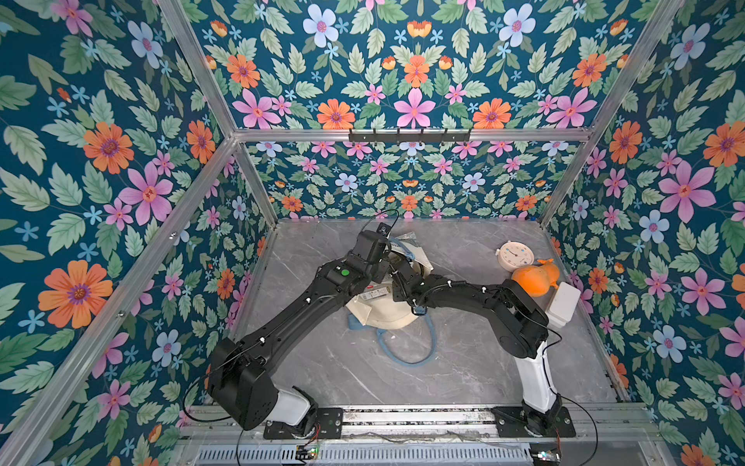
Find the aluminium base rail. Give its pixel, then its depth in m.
(358, 425), 0.772 m
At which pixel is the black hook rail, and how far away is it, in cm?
(375, 138), 94.0 cm
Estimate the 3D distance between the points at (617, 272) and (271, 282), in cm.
115.8
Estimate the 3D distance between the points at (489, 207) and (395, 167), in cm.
45.7
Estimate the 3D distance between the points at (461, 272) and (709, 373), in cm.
65.9
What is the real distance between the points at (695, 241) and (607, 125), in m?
0.452
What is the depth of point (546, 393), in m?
0.618
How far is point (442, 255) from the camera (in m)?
1.117
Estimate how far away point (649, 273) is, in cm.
76.9
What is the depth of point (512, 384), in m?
0.824
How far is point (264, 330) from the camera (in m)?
0.455
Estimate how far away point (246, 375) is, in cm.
40.2
